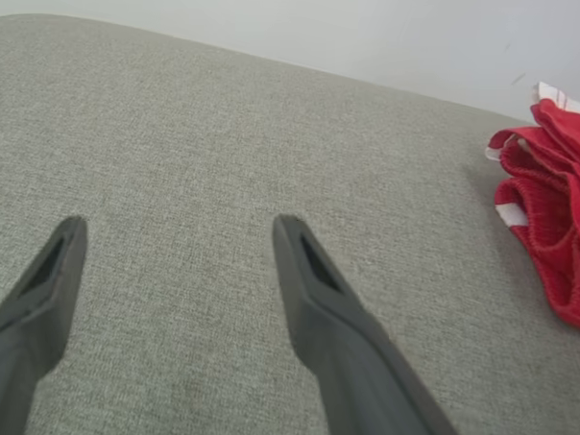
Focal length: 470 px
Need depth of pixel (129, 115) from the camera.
Somewhere near 27.6cm.
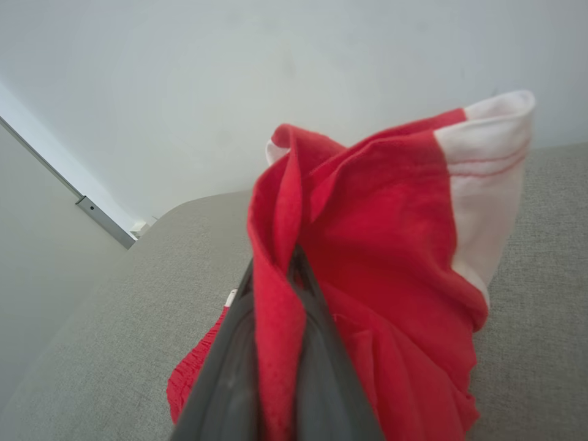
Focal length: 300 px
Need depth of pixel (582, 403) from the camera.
Somewhere near 12.5cm.
